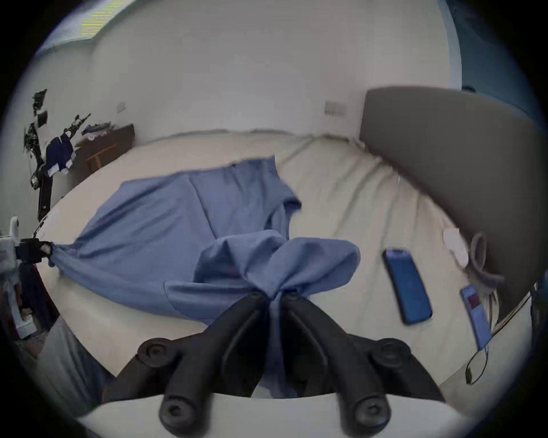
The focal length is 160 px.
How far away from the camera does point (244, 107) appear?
1114 mm

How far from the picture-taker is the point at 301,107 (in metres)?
1.096

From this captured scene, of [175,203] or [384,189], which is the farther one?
[384,189]

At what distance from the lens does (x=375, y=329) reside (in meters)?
0.161

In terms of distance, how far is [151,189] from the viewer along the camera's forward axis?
1.322ft

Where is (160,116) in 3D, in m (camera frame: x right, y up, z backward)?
(-1.098, 0.999, -1.115)

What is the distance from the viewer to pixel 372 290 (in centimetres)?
21.0

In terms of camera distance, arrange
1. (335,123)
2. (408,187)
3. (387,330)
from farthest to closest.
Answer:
(335,123) → (408,187) → (387,330)

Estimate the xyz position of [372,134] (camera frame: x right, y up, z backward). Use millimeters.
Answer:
(715, 614, -932)

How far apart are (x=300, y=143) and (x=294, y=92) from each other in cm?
54.7

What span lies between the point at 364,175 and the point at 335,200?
293mm

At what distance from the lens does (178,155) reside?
27.04 inches

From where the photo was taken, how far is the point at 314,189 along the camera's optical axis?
438mm

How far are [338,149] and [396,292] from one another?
892 millimetres

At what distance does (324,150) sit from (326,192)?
1.673ft

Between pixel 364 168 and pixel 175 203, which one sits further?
pixel 364 168

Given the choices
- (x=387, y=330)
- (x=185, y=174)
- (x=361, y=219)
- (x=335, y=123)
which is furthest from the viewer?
(x=335, y=123)

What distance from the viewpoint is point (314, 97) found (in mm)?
1031

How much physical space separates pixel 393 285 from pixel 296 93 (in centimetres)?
136.8

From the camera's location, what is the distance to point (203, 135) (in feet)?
3.596

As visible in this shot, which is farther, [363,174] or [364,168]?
[364,168]

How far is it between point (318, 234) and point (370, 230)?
128 millimetres

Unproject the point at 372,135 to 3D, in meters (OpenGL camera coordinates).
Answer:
(0.716, 0.607, -0.937)
